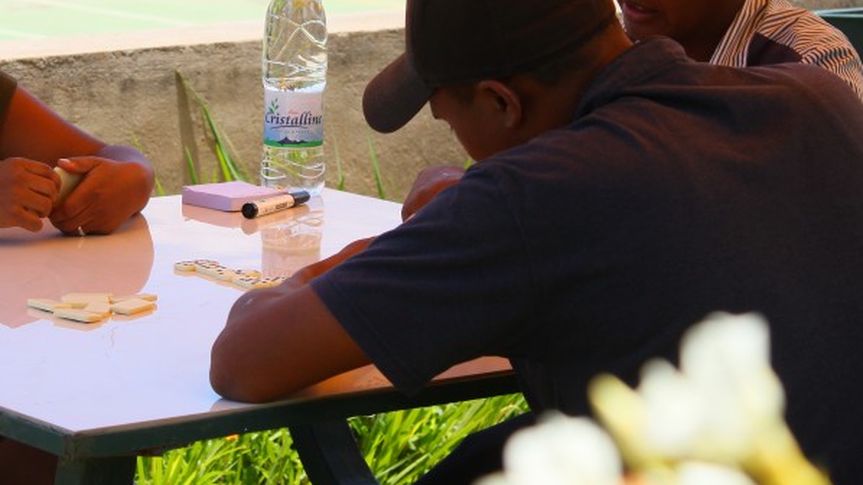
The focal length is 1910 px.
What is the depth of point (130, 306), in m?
2.736
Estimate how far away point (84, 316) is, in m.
2.668
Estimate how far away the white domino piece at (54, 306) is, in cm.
272.7
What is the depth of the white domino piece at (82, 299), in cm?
274.6
